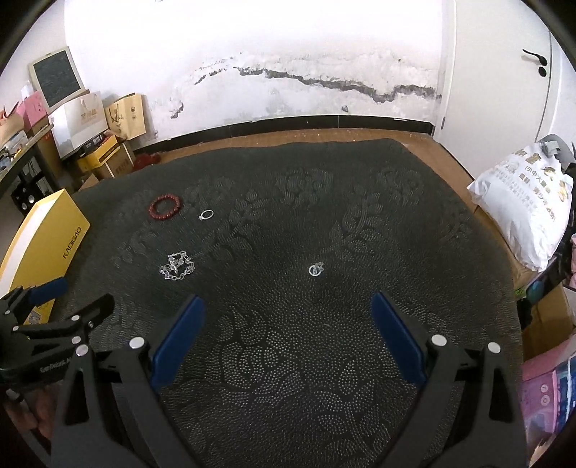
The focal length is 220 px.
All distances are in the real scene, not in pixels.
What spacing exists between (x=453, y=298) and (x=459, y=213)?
6.22 inches

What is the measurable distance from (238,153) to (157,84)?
1.413 meters

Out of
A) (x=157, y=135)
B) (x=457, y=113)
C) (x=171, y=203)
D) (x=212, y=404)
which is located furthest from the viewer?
(x=157, y=135)

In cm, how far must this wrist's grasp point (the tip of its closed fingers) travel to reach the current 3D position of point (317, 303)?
9.2

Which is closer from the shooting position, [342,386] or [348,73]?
[342,386]

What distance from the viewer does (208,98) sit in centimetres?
125.1

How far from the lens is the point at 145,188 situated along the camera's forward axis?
0.382 metres

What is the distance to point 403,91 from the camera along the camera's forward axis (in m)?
1.194

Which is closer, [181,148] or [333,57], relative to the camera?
[333,57]

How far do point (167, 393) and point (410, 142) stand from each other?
175.4cm

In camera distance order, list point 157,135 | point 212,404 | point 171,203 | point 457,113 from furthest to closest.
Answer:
point 157,135, point 457,113, point 171,203, point 212,404

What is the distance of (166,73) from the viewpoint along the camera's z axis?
104.3cm

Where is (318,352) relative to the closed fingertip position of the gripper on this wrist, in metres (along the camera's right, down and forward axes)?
(0.026, 0.069, 0.050)

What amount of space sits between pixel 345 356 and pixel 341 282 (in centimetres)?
7.9

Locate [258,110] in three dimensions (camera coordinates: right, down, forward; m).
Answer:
(-0.218, -0.881, 1.364)

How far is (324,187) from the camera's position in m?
0.326

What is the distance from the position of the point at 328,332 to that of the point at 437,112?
186.1 cm

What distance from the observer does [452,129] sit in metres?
1.111

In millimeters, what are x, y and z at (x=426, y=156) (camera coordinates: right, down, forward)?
(910, -530, 1196)

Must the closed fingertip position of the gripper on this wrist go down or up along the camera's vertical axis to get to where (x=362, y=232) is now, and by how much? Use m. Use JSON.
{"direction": "up", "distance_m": 0.041}

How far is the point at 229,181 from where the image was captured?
0.357m

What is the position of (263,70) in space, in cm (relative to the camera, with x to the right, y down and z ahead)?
(-17.0, -108.1, 113.7)

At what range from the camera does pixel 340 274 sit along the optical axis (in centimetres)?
23.0

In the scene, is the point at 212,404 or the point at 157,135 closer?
the point at 212,404

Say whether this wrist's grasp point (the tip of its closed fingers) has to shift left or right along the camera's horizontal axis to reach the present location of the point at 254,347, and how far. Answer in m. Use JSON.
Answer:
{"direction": "left", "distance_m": 0.034}

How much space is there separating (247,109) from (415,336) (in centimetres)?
161.8

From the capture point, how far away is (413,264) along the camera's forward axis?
0.748 ft
